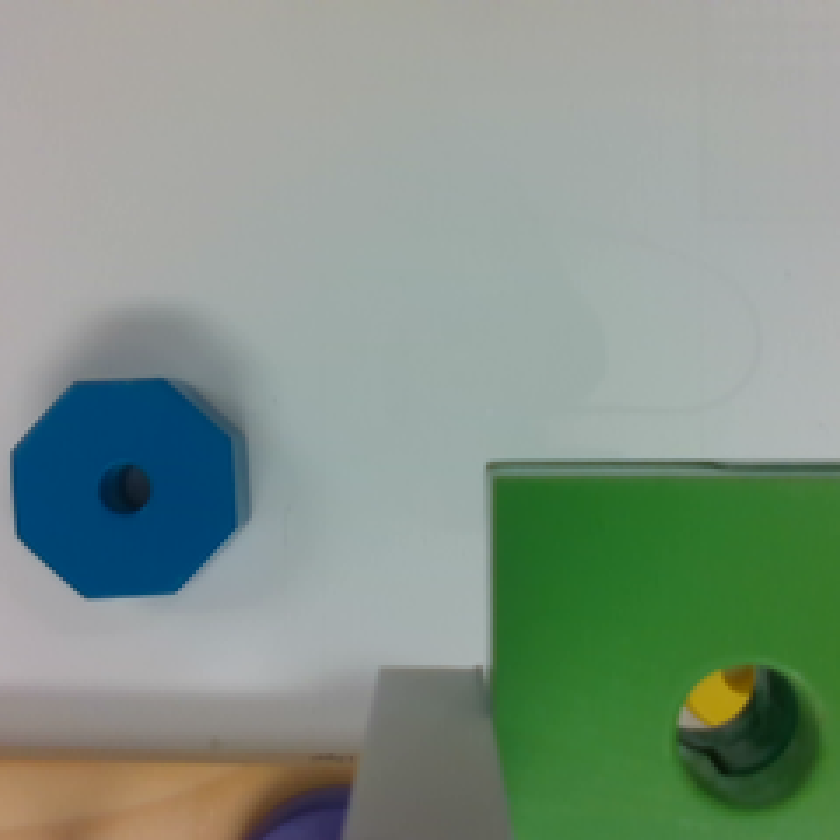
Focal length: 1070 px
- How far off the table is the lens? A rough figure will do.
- 378 millimetres.
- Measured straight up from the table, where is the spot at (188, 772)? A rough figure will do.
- 22 millimetres.
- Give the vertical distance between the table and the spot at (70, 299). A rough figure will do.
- 0 millimetres.
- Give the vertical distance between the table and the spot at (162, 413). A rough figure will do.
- 27 millimetres.
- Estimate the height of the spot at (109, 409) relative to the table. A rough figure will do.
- 27 millimetres.
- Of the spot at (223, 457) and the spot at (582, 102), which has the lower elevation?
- The spot at (582, 102).
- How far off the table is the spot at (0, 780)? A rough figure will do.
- 20 millimetres.
